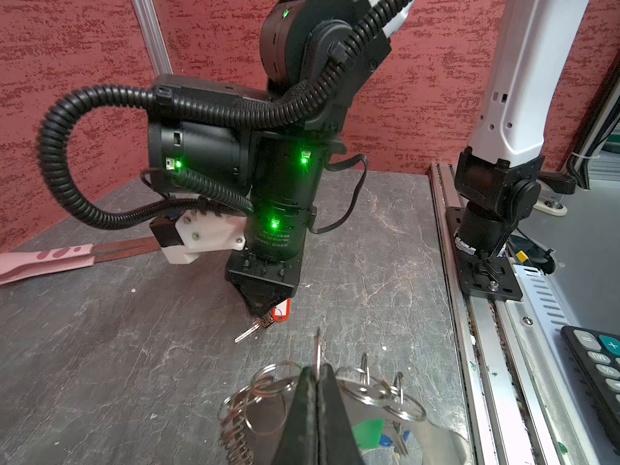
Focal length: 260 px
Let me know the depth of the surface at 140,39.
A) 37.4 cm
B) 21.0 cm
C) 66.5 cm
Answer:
C
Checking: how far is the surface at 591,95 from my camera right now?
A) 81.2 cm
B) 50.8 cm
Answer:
B
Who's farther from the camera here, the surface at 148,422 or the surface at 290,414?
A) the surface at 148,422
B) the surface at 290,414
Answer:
A
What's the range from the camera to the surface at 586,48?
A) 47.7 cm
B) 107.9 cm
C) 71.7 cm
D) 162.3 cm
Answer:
A
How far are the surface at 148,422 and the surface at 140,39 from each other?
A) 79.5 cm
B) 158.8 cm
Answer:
A
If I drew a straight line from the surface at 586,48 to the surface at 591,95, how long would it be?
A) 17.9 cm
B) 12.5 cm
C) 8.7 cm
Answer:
C
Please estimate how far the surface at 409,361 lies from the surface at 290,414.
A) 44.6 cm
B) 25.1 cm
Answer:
B
